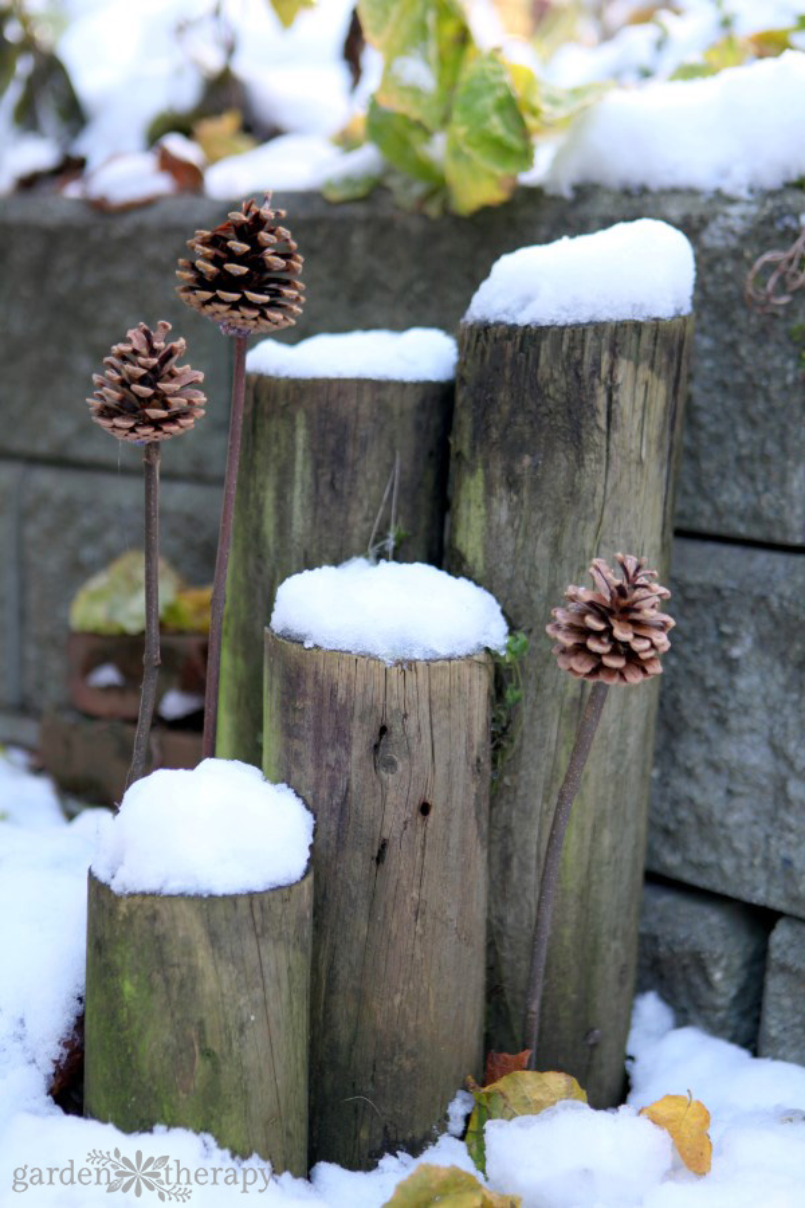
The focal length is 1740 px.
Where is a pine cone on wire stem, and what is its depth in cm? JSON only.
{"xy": [604, 659], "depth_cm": 76.6}
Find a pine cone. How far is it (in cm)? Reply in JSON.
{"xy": [244, 273], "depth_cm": 81.8}
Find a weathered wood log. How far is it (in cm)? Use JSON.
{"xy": [527, 542], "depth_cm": 86.8}
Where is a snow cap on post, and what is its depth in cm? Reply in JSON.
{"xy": [389, 612], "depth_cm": 82.2}
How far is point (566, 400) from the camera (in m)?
0.848
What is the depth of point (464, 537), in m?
0.889
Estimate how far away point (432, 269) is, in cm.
106.1
